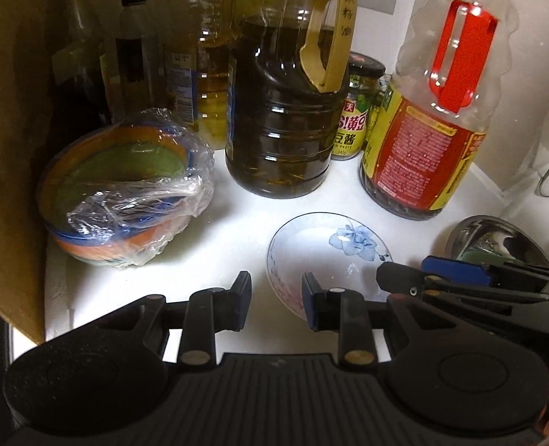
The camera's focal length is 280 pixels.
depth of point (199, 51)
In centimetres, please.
I'd say 22.9 cm.

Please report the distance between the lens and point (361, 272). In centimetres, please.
I'd say 22.8 cm.

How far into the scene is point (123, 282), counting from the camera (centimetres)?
Its depth is about 20.0 cm.

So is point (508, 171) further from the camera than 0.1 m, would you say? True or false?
True

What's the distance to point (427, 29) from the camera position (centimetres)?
Estimated at 16.6 cm.

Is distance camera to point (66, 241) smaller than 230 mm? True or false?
True

